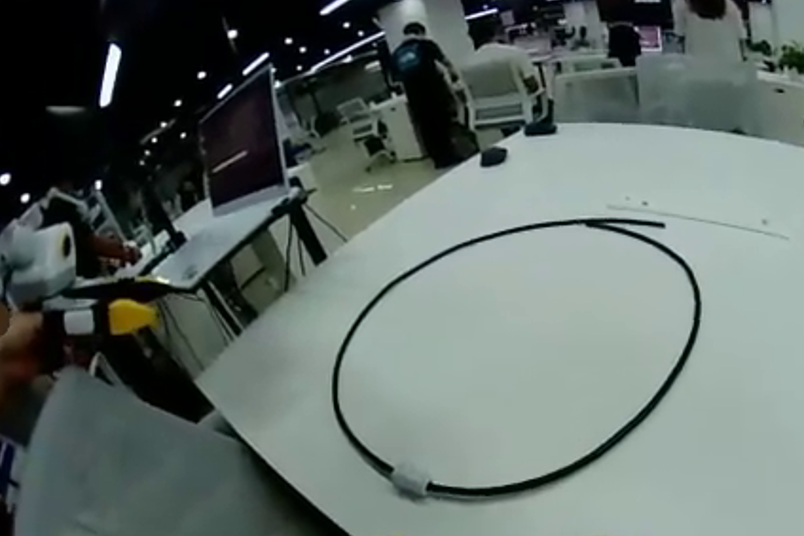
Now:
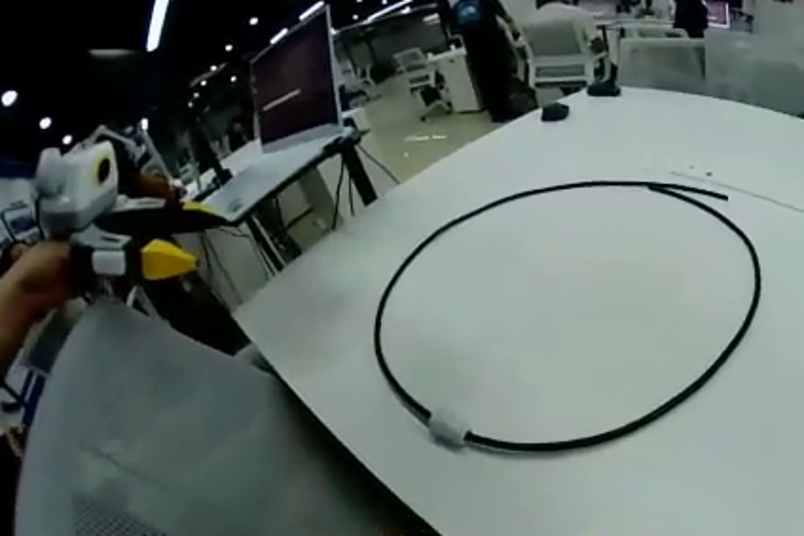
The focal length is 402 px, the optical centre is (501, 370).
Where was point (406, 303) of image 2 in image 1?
[362, 361]
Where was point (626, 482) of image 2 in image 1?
[587, 513]
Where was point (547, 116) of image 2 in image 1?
[486, 161]
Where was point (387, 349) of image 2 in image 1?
[346, 408]
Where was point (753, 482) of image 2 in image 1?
[712, 497]
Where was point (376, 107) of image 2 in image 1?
[321, 160]
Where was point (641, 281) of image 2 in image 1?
[585, 318]
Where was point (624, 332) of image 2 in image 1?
[572, 370]
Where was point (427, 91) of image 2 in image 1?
[371, 141]
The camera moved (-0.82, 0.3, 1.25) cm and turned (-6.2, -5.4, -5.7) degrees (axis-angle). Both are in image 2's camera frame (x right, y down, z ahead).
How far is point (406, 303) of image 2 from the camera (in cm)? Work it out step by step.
Same point in image 1: (362, 361)
Lens distortion: small
Without the rotation = (362, 361) rotated by (6.2, 5.4, 5.7) degrees = (406, 306)
Disparity in y = 306 − 303 = 3 px, too small to triangulate
Estimated depth ≈ 43.1 cm
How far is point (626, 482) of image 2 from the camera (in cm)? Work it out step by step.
Same point in image 1: (587, 513)
Lens distortion: too large to triangulate
Estimated depth ≈ 25.2 cm
